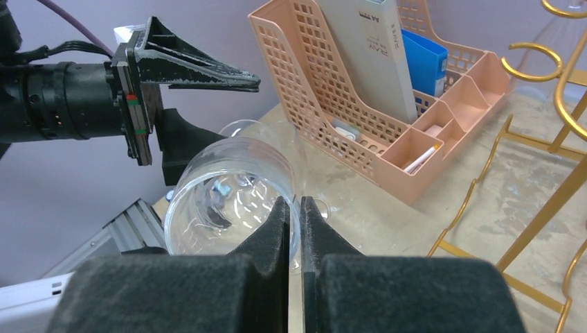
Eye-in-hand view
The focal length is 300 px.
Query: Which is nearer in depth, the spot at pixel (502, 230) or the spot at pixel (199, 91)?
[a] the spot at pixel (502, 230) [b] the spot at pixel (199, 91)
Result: [a] the spot at pixel (502, 230)
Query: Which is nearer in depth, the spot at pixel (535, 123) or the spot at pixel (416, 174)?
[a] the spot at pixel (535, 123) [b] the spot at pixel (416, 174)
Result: [b] the spot at pixel (416, 174)
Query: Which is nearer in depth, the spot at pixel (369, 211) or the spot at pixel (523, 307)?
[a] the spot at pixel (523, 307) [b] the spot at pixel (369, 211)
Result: [a] the spot at pixel (523, 307)
